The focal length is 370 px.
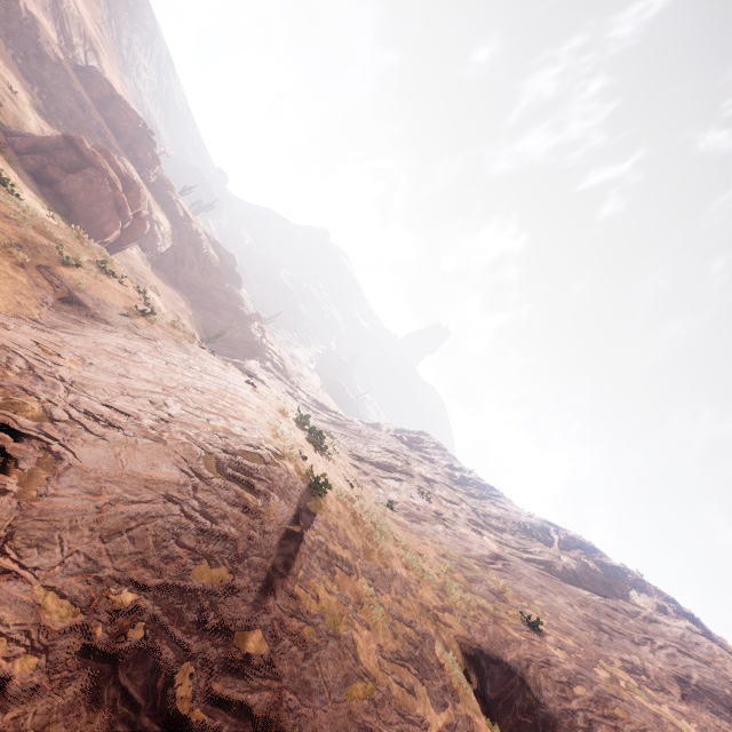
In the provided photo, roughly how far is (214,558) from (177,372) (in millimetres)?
5776

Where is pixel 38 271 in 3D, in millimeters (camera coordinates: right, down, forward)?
(-9674, -2786, 10805)

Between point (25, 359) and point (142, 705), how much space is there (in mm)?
5230

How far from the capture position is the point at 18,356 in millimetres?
5832

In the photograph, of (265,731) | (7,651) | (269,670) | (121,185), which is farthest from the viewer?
(121,185)

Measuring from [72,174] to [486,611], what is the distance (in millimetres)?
33010

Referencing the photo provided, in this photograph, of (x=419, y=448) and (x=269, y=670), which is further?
(x=419, y=448)

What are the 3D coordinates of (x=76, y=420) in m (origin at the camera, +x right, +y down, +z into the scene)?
(-4.27, 0.80, 5.39)

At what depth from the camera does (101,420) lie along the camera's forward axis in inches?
225

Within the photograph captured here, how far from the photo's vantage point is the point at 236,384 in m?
11.9

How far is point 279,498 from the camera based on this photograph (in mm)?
7035

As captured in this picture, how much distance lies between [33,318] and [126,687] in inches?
358

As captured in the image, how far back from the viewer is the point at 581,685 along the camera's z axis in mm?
9750

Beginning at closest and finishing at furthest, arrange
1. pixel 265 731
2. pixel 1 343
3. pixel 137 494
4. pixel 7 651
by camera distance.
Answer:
pixel 7 651 < pixel 265 731 < pixel 137 494 < pixel 1 343

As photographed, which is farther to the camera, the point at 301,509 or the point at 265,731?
the point at 301,509

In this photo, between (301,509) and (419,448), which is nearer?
(301,509)

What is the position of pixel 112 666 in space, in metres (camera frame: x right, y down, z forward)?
(-2.57, 3.04, 3.71)

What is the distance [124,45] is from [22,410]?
96.7m

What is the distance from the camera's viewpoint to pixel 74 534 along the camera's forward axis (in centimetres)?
423

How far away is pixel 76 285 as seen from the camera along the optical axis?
11594mm

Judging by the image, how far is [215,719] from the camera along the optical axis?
397cm

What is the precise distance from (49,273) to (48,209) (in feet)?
43.3

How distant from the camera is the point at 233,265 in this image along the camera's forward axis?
65.8 metres
